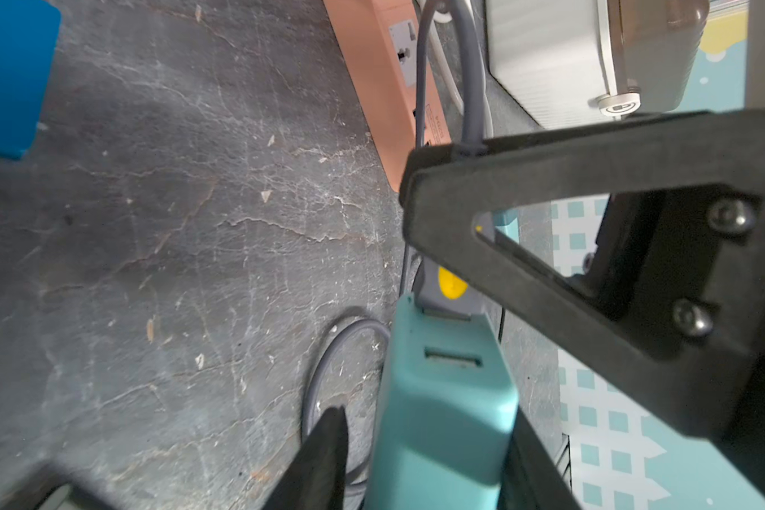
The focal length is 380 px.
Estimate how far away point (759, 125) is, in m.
0.07
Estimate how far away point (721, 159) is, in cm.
6.8
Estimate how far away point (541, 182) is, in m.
0.07
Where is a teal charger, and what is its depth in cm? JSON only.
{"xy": [449, 394], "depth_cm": 6.9}
